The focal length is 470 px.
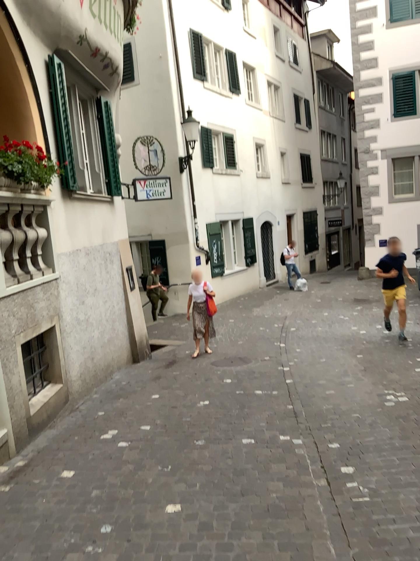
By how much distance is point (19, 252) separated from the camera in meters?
4.59

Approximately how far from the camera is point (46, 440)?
4367mm

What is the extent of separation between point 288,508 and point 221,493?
1.62ft

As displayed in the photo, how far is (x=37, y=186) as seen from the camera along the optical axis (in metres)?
4.64

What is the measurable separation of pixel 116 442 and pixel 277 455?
1.47 m

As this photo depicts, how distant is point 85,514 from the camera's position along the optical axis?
9.88ft

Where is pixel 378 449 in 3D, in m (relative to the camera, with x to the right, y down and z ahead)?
(1.35, 1.37, 3.78)

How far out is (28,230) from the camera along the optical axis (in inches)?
185

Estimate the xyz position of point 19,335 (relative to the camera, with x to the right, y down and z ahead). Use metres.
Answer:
(-1.81, 0.53, 4.43)

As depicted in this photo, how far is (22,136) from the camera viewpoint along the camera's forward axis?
16.3ft

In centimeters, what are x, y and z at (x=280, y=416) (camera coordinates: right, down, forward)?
(70, 139, 476)

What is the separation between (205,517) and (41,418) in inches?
101

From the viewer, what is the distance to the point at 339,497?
3082 mm

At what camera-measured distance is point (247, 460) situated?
12.4ft

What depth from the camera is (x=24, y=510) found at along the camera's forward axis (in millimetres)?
3096
